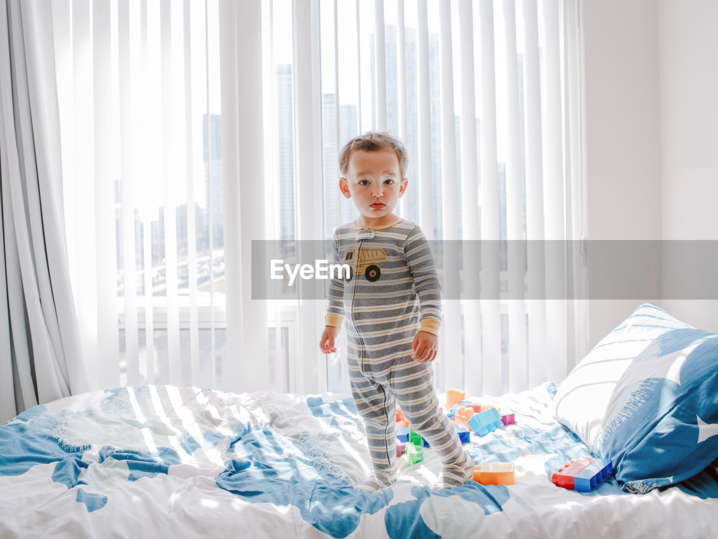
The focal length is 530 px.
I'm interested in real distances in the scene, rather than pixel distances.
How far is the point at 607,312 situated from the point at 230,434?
151cm

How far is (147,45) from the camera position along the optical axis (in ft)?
7.01

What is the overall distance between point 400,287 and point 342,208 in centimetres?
86

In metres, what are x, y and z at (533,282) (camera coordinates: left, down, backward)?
(-0.70, 0.05, -2.09)

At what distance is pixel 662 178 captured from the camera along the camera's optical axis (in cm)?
203

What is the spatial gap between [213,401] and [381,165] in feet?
3.46

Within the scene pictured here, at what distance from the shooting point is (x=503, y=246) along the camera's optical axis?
2093mm

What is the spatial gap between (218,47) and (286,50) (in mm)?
269

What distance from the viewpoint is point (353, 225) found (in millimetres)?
1445

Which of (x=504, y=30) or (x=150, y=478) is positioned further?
(x=504, y=30)

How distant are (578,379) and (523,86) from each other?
119cm

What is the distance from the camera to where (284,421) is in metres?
1.67

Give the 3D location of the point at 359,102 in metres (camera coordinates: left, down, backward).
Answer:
(0.00, -0.66, -2.08)

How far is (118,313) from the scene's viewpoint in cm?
222

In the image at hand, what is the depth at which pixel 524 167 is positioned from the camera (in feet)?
6.89

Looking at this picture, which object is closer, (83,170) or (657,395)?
(657,395)

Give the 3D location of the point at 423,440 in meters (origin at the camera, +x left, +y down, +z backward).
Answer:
(-0.19, 0.50, -1.53)

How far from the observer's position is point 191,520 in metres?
1.07

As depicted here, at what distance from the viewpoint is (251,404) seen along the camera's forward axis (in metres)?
1.83

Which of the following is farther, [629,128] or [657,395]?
[629,128]

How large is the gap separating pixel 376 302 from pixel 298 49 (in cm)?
126
